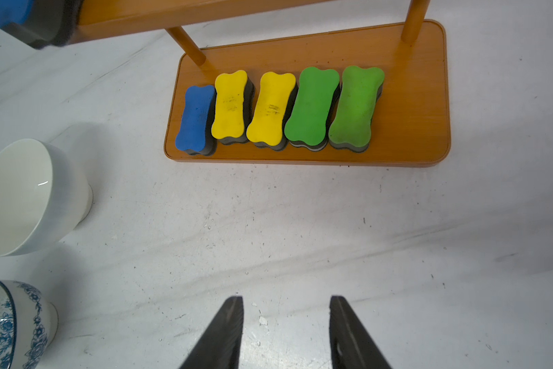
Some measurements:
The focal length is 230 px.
- Not the length, the width: how wide is the green eraser at (349, 133)?
- 1.2 inches
- I want the one farther from the camera, the blue eraser at (195, 140) or the green eraser at (349, 133).
[A] the blue eraser [B] the green eraser
- A
- So how long's the green eraser at (349, 133)?
[A] 0.7 inches [B] 2.7 inches [C] 0.4 inches [D] 1.4 inches
- B
